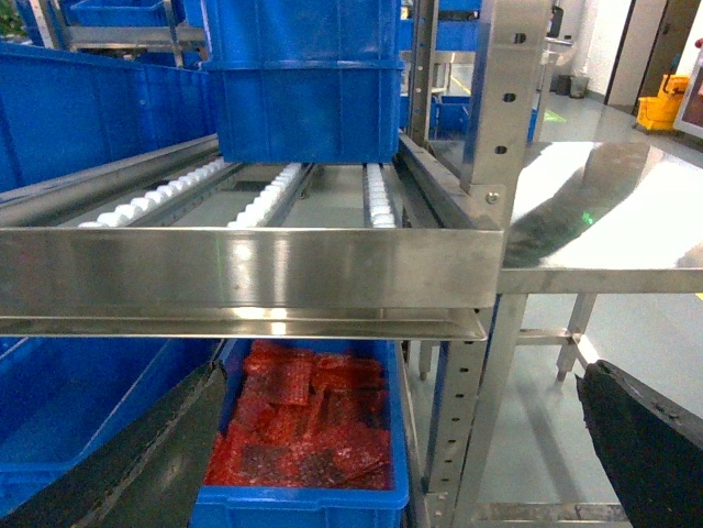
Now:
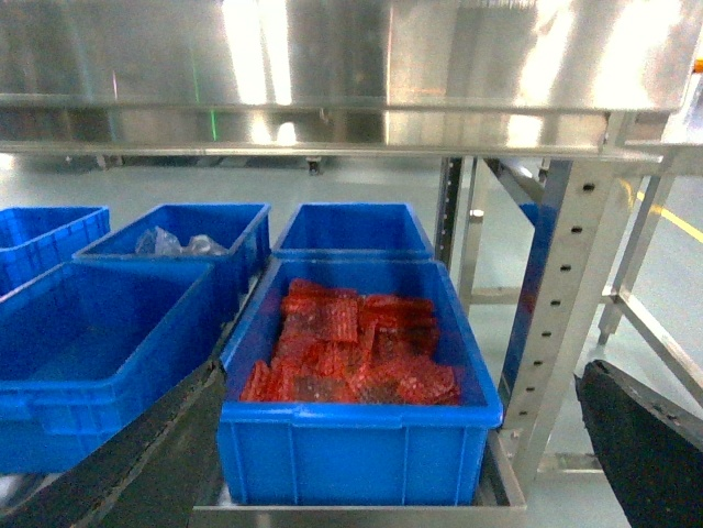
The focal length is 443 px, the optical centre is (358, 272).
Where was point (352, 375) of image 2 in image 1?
[296, 442]
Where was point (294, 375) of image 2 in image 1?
[243, 445]
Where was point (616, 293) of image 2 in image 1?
[570, 335]
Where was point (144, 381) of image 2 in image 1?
hidden
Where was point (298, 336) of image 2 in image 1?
[254, 398]
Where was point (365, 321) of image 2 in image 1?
[317, 383]
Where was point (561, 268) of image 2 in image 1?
[462, 370]
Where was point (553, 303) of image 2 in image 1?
[458, 395]
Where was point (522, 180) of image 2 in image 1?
hidden
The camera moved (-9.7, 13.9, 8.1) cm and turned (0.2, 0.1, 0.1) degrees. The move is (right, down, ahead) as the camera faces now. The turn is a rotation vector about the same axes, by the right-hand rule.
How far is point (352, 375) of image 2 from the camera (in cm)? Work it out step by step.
In image 1: (296, 442)
Lens distortion: small
Without the rotation = (296, 442) rotated by (-0.2, -0.1, -0.1) degrees = (295, 444)
Shift in y = 444 − 375 = 69 px
Pixels from centre = 444 − 272 = 172 px
Depth = (focal length × move down − pixels from centre × move ahead) / shift = (443 × 13.9 − 172 × 8.1) / 69 = (6157.7 − 1393.2) / 69 = 4764.5 / 69 = 69.1 cm
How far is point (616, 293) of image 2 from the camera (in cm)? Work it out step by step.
In image 1: (570, 335)
Lens distortion: small
Without the rotation = (570, 335) rotated by (-0.2, -0.1, -0.1) degrees = (569, 336)
Shift in x = 569 − 616 = -47 px
Pixels from centre = 569 − 358 = 211 px
Depth = (focal length × move right − pixels from centre × move ahead) / shift = (443 × (-9.7) − 211 × 8.1) / (-47) = (-4297.1 − 1709.1) / (-47) = -6006.2 / (-47) = 127.8 cm
